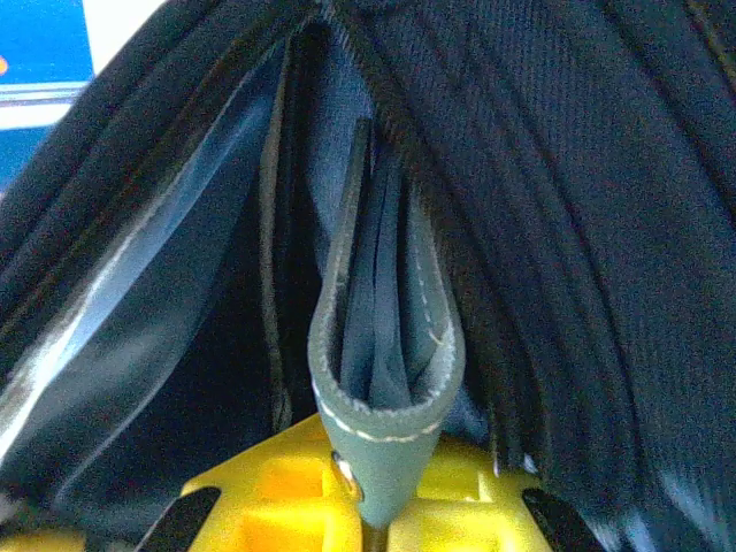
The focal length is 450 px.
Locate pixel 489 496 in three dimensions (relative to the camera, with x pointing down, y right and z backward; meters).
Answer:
(0.031, 0.018, -0.064)

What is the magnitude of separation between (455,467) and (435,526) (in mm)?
15

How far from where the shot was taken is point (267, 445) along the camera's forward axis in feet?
0.250

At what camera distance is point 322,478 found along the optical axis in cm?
6.9

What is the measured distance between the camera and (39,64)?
2.003ft

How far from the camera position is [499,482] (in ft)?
0.216

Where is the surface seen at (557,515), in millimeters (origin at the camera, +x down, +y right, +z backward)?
(31, 25, -57)

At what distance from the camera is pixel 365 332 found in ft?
0.225

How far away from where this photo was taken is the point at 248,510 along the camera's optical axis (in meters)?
0.059

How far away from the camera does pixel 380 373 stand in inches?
2.64

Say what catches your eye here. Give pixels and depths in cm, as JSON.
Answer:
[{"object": "flat teal case", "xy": [385, 380], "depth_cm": 6.7}]

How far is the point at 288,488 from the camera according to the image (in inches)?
2.82
